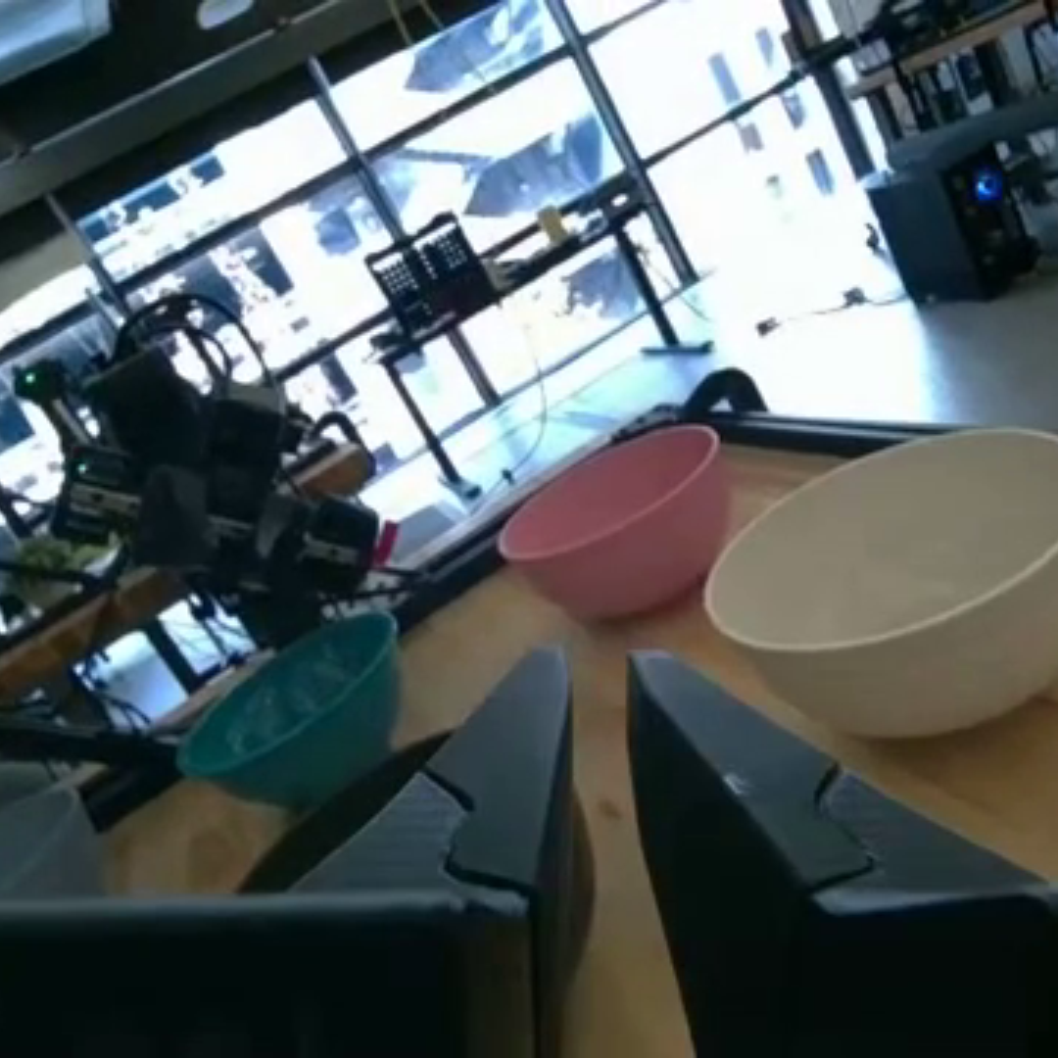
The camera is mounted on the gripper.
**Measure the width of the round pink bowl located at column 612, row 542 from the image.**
Looks like 12.8 cm.

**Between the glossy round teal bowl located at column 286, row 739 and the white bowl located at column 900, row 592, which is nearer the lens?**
The white bowl is nearer.

